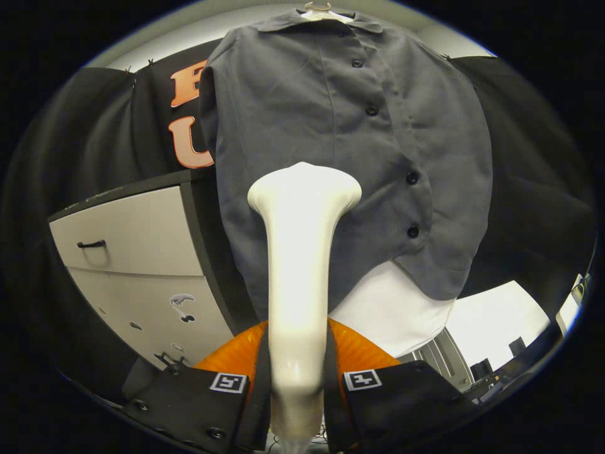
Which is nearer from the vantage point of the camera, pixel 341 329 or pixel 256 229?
pixel 341 329

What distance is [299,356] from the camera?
0.092 metres

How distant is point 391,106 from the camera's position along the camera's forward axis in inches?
8.30

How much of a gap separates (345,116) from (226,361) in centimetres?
29.8

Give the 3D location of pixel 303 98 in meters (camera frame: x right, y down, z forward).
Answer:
(0.003, -0.193, 0.214)

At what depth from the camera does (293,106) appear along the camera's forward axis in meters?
0.217

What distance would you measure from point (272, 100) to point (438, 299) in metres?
0.467

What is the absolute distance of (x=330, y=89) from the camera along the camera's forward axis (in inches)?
8.26

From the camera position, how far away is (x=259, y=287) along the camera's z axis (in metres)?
0.270

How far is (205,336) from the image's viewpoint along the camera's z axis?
361mm

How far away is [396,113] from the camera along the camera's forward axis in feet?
0.701

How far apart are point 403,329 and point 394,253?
0.719 ft

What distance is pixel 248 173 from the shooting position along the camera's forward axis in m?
0.241

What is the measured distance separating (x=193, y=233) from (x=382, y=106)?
33.4cm

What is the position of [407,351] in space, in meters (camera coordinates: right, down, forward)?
(0.267, 0.356, 0.359)

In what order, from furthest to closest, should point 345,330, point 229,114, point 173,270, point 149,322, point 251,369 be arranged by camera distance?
1. point 149,322
2. point 173,270
3. point 229,114
4. point 345,330
5. point 251,369

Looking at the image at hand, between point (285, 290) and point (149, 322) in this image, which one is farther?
point (149, 322)
